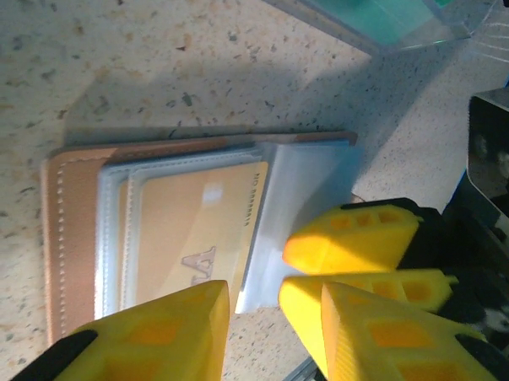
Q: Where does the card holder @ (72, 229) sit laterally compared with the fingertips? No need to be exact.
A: Left 6 centimetres.
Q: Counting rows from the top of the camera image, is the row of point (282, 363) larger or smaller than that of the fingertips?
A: Larger.
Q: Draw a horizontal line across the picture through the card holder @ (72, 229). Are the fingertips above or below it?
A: Below.
